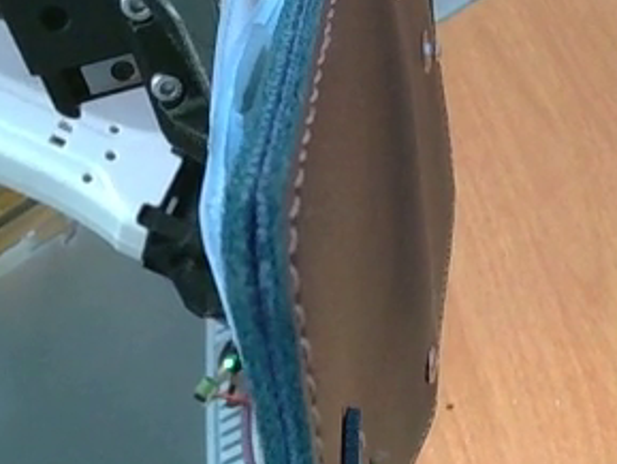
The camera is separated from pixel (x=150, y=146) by 47.6 cm.
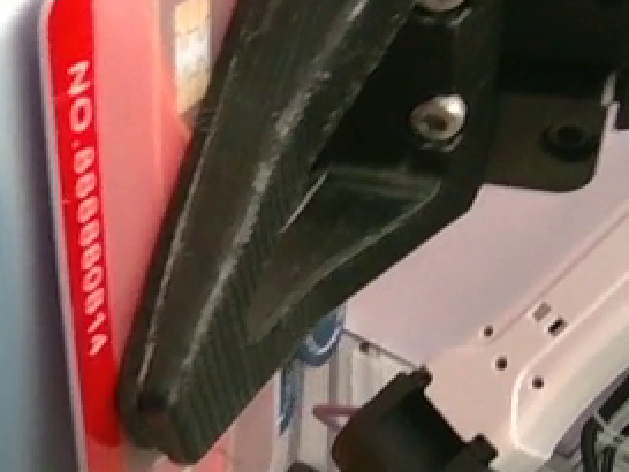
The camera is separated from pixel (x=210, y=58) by 9.3 cm.
